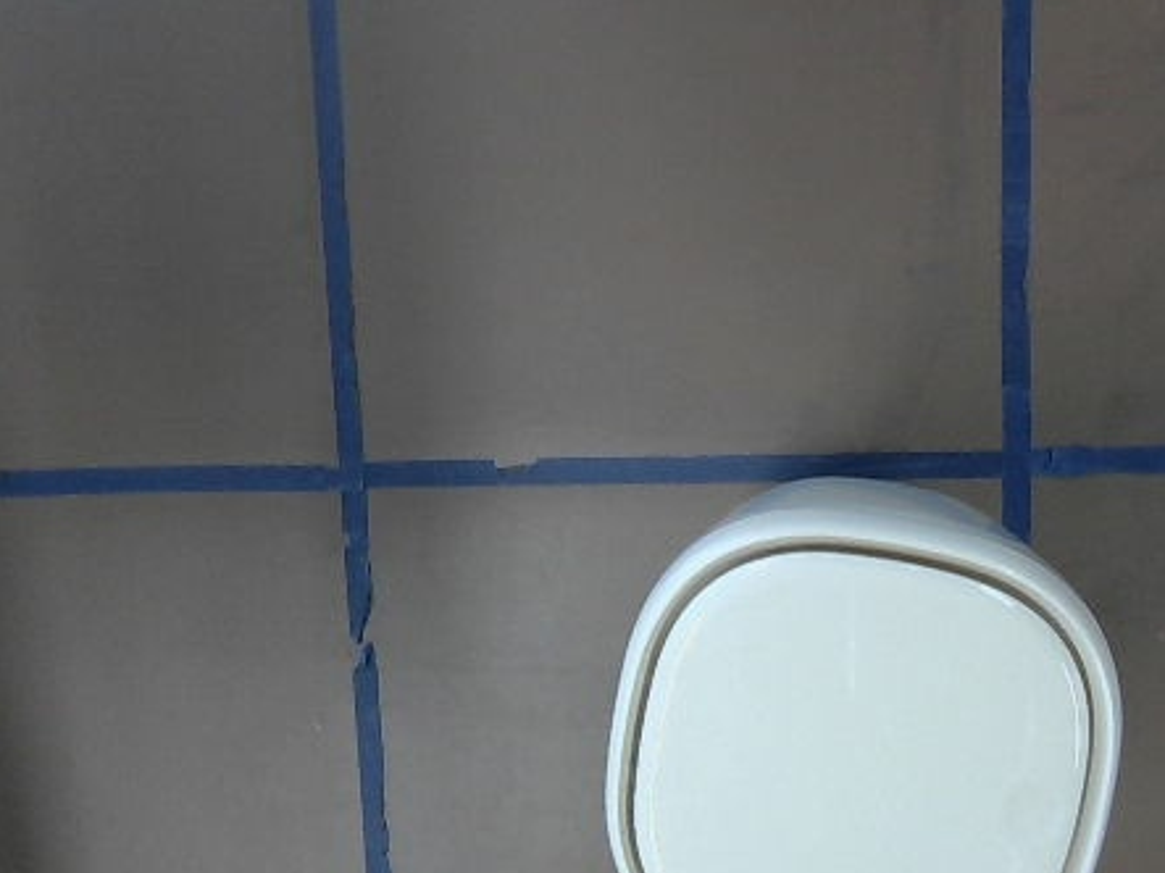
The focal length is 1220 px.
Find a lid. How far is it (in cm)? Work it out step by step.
Location: (869, 700)
Edge pixels: (617, 714), (1114, 767)
Apparent span = √((1114 − 617)² + (767 − 714)²) = 500 px
Actual span ≈ 12.8 cm
Distance = focal length × actual span ÷ apparent span = 1220 × 12.8 ÷ 500 = 31.2 cm
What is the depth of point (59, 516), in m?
0.465
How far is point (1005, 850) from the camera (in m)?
0.313
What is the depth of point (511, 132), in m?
0.428
